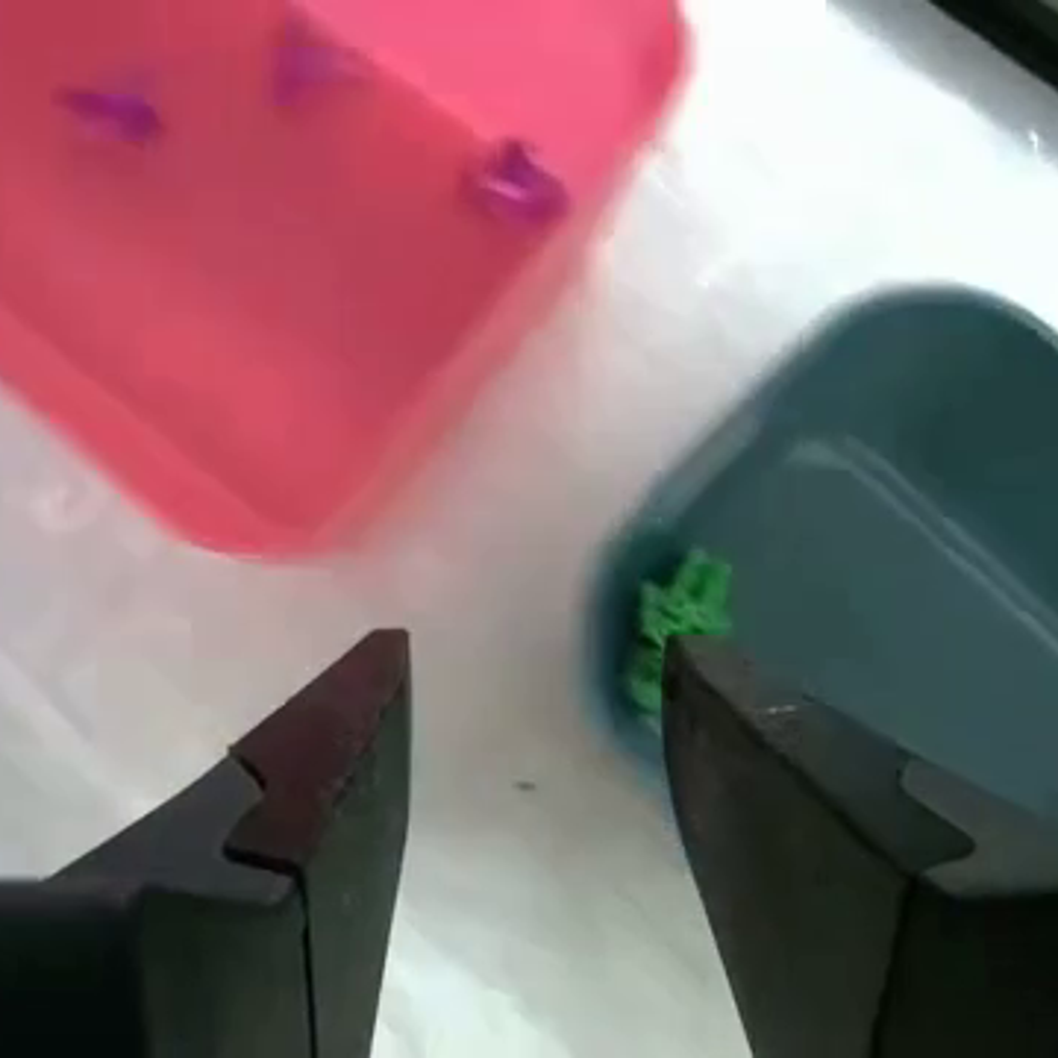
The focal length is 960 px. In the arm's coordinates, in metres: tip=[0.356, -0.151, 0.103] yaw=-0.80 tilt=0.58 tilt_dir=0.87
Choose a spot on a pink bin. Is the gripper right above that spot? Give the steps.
Pink bin: at (233, 207)
Where the gripper would land: (547, 708)
Offset right in the image ≈ -0.072 m
Offset up in the image ≈ 0.116 m
Image right, in the arm's axes = (cos(yaw), sin(yaw)) = (cos(-0.80), sin(-0.80)) = (0.697, -0.717)
Image up, in the arm's axes = (-sin(yaw), cos(yaw)) = (0.717, 0.697)
Move = offset right × image right + offset up × image up = -0.072 × (0.697, -0.717) + 0.116 × (0.717, 0.697) = (0.033, 0.132) m
Target = tip + move = (0.356, -0.151) + (0.033, 0.132) = (0.389, -0.019) m
Length of the move = √(0.033² + 0.132²) = 0.136 m
Lined up (within 0.02 m)? 0.136 ≥ 0.02, so no
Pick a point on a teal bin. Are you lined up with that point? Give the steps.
Teal bin: at (1024, 589)
Where the gripper would land: (547, 708)
Offset right in the image ≈ 0.104 m
Offset up in the image ≈ 0.025 m
Image right, in the arm's axes = (cos(yaw), sin(yaw)) = (cos(-0.80), sin(-0.80)) = (0.697, -0.717)
Image up, in the arm's axes = (-sin(yaw), cos(yaw)) = (0.717, 0.697)
Move = offset right × image right + offset up × image up = 0.104 × (0.697, -0.717) + 0.025 × (0.717, 0.697) = (0.090, -0.057) m
Target = tip + move = (0.356, -0.151) + (0.090, -0.057) = (0.446, -0.208) m
Length of the move = √(0.090² + (-0.057)²) = 0.107 m
Lined up (within 0.02 m)? 0.107 ≥ 0.02, so no
